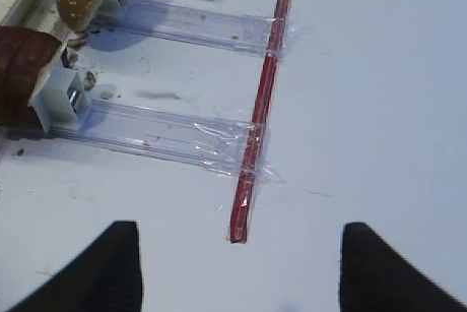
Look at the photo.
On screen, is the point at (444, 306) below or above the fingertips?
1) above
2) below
2
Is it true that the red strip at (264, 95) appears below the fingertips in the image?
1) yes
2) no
2
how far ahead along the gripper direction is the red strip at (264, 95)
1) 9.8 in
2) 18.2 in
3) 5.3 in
1
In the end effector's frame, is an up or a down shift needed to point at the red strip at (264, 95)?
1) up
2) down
2
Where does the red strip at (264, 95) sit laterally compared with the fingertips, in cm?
1.9 cm to the right
